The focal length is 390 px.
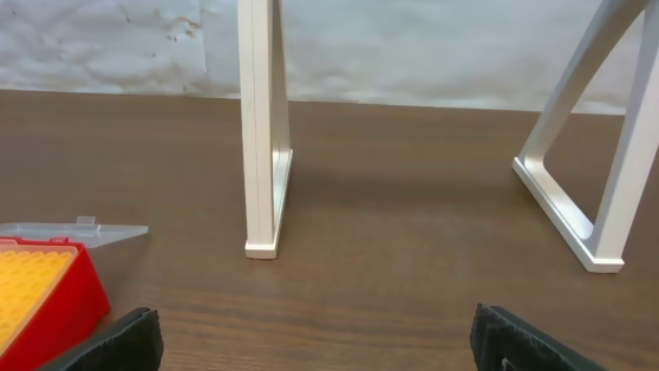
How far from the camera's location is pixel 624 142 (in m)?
0.288

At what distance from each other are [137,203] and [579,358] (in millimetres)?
395

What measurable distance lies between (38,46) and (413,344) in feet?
2.232

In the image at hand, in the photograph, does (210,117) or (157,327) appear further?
(210,117)

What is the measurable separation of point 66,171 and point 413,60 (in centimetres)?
47.8

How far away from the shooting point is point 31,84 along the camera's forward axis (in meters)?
0.615

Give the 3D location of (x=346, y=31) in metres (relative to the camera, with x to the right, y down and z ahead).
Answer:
(0.024, -0.222, 0.561)

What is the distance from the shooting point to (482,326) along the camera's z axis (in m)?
0.098

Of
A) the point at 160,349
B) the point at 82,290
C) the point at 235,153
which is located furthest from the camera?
the point at 235,153

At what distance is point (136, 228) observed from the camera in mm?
344

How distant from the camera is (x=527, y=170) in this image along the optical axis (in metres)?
0.429

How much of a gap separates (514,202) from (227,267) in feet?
0.964

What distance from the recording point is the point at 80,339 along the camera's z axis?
242mm

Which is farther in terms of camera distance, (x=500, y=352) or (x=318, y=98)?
(x=318, y=98)

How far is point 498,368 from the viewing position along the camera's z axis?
8.8 centimetres

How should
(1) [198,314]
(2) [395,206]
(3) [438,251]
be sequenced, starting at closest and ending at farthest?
1. (1) [198,314]
2. (3) [438,251]
3. (2) [395,206]

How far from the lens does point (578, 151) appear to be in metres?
0.498

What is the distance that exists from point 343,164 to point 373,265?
16.0cm

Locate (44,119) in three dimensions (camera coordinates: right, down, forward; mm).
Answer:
(-404, -93, 534)

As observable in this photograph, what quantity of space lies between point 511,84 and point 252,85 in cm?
46.0

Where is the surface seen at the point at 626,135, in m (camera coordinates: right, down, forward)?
(0.215, -0.036, 0.286)

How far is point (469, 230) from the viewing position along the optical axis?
0.366 m

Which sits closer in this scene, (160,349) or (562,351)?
(562,351)
